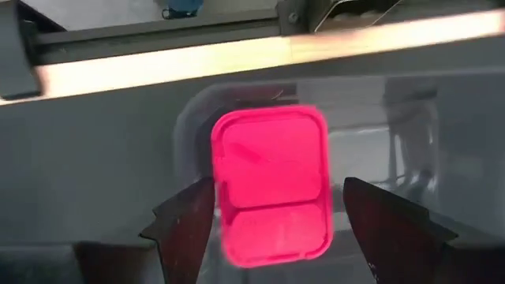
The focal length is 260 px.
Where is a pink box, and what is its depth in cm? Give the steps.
Location: (271, 181)
Opposite edges: (266, 107), (279, 263)
Apparent span = sqrt((279 - 266)**2 + (263 - 107)**2) = 157 px
True span ~ 6.7 cm
Distance from the camera = focal length * true span / apparent span = 260 * 6.7 / 157 = 11.1 cm
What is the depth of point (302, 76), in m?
0.186
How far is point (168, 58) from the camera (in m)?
0.175
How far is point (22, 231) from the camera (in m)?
0.176
